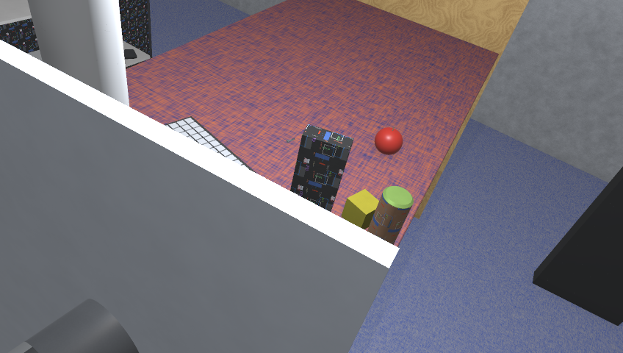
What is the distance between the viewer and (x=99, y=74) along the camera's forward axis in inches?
17.38

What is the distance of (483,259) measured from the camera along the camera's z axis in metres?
2.15

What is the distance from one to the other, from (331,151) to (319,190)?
0.10 m

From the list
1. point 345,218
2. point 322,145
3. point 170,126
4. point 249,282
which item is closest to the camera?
point 249,282

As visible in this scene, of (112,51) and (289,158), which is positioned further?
(289,158)

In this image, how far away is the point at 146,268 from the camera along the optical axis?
1.423 feet

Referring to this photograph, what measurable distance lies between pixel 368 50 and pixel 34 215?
3.938ft

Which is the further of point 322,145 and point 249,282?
point 322,145

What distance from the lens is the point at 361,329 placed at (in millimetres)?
1735

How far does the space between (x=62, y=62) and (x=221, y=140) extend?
55.2 centimetres

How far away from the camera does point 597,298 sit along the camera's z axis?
77.43 inches

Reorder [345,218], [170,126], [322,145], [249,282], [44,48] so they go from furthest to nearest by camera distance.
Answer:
1. [170,126]
2. [345,218]
3. [322,145]
4. [44,48]
5. [249,282]

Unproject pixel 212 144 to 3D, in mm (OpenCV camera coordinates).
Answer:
(-208, -67, 928)

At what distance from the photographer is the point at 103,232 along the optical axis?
1.438 ft

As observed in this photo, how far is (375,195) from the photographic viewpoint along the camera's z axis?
3.056 feet

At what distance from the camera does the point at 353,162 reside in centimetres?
100.3

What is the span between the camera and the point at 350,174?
0.97 meters

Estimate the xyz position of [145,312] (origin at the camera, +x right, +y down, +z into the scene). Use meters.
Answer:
(-0.185, 0.151, 0.491)

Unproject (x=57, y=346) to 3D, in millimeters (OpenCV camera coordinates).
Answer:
(-143, 96, 250)

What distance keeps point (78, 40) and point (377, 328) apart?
1.60m

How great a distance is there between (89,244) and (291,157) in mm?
553

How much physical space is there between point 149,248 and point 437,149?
2.788 ft

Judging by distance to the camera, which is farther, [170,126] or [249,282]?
[170,126]
